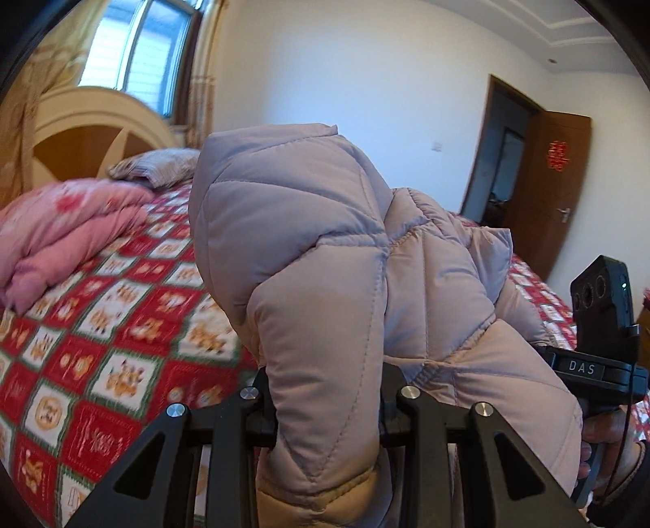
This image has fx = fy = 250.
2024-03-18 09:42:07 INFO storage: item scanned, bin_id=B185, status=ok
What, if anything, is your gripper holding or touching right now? It is holding a pale, quilted, puffy garment.
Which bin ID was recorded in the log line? B185
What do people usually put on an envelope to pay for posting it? A postage stamp
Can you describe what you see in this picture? A black gripper holds a pale puffy garment in a bedroom with a red patterned bed, a window with curtains, and an open brown door.
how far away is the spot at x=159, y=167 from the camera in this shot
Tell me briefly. Depth: 32.4 inches.
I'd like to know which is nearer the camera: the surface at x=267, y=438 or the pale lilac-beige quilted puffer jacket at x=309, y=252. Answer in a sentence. The surface at x=267, y=438 is closest.
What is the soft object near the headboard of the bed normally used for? It is a pillow, used for resting your head on while lying down.
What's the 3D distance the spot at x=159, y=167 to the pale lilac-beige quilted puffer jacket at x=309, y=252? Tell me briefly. Around 44.6 inches.
